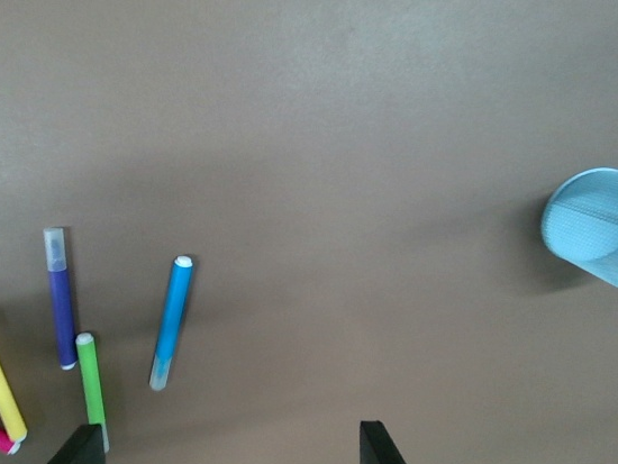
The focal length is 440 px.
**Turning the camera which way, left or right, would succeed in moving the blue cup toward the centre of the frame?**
Right

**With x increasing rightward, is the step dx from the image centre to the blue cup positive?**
Yes

